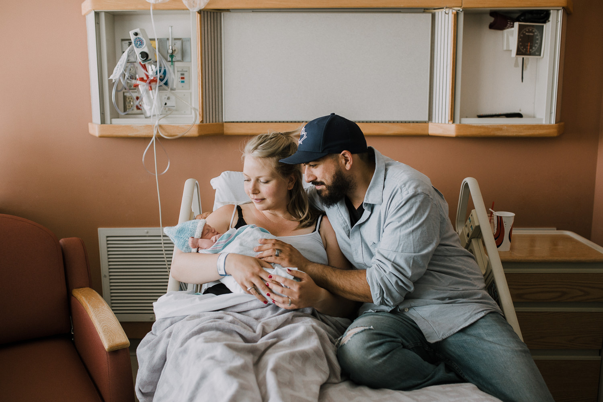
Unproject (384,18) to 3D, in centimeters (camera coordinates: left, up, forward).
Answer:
(-42, 93, 227)

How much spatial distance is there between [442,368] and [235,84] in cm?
167

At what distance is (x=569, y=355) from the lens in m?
2.00

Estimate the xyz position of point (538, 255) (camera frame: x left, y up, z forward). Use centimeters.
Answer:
(-105, -24, 197)

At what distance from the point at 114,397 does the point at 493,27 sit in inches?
92.4

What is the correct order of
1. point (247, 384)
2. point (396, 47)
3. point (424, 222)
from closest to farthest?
point (247, 384)
point (424, 222)
point (396, 47)

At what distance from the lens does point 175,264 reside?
1640 millimetres

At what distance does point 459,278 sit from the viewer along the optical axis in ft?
5.07

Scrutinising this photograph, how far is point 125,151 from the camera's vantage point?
2449 mm

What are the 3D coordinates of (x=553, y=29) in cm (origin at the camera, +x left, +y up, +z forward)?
(-126, 85, 222)

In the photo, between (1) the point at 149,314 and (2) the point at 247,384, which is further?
(1) the point at 149,314

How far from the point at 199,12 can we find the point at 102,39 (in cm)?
53

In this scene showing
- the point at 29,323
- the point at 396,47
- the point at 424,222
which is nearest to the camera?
the point at 424,222

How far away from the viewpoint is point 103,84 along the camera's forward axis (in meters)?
2.33

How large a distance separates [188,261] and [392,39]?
1.53 metres

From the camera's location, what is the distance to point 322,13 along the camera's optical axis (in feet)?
7.45

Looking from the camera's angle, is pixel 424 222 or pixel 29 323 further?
pixel 29 323

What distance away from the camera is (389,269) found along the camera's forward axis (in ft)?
4.64

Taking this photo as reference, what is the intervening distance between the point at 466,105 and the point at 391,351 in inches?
60.2

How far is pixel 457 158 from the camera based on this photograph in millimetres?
2410

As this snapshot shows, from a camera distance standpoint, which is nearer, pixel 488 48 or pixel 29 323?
pixel 29 323

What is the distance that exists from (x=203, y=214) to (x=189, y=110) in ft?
2.66

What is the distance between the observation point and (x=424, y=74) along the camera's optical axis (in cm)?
231
